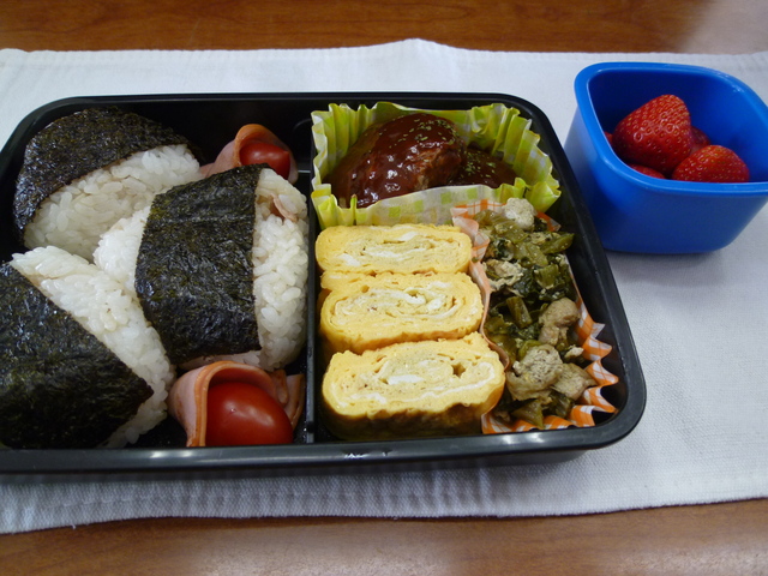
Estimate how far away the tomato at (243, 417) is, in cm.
16.9
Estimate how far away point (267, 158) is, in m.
0.213
